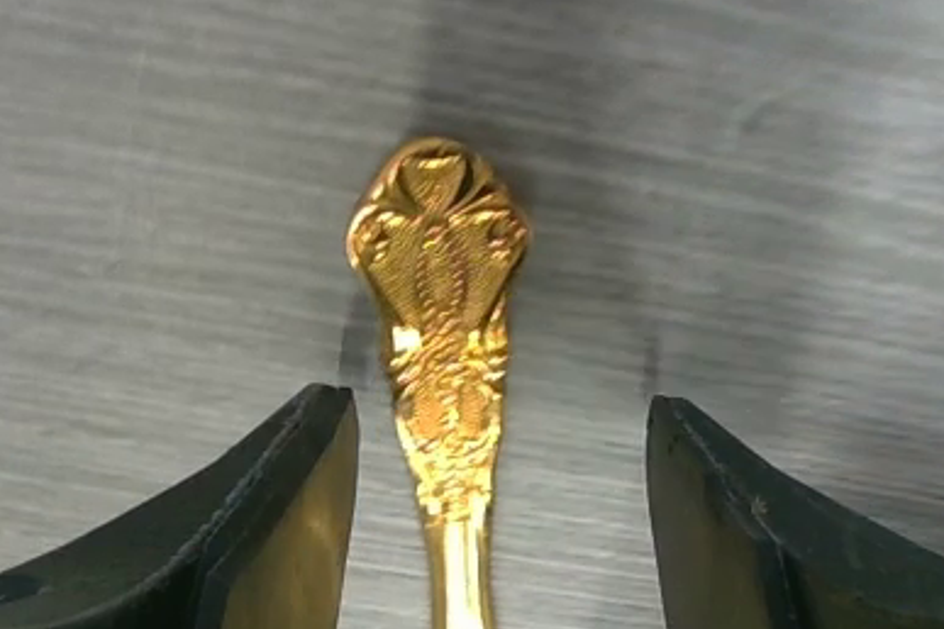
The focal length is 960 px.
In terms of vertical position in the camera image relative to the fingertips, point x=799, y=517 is further down.
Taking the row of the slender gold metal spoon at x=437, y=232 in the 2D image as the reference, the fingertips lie below it.
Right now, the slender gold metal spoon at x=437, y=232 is 3.0 centimeters from the gripper tips.
